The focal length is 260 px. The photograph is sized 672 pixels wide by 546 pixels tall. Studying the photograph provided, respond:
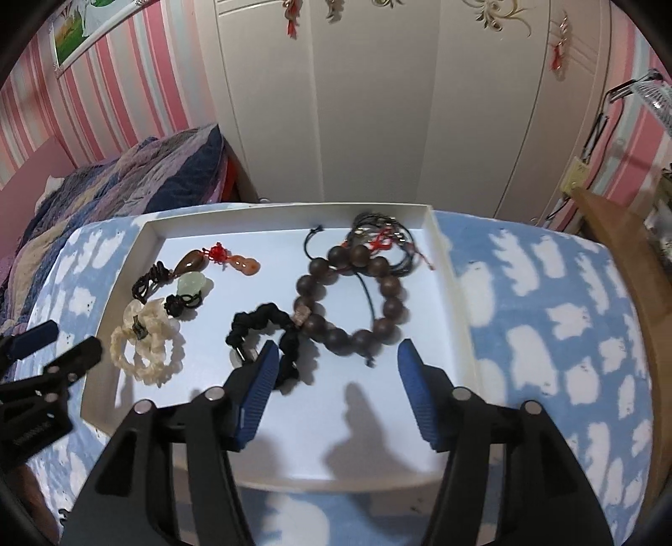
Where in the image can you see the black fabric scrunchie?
(269, 336)

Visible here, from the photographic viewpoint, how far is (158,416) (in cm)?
6.1

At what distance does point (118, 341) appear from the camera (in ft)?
0.584

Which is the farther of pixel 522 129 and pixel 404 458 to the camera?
pixel 522 129

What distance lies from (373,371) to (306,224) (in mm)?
161

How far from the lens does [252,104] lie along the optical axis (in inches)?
29.60

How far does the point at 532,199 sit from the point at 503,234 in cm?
103.5

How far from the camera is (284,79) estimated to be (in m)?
0.677

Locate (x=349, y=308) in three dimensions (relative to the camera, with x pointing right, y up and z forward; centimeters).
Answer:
(1.1, -2.7, 22.0)

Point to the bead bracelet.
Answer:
(348, 294)

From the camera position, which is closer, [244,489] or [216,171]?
[244,489]

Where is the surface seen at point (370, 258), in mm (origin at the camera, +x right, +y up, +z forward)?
(29, 16, 223)

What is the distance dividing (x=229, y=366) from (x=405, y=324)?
15.0cm

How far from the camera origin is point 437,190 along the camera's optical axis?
100.9 cm

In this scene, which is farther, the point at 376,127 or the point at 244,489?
the point at 376,127

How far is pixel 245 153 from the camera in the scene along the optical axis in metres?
0.924

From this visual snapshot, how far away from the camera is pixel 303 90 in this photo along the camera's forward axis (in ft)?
2.333

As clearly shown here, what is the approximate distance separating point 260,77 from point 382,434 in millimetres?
987

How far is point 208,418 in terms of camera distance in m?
0.062

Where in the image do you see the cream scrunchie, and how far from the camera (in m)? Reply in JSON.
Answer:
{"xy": [147, 344], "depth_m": 0.180}
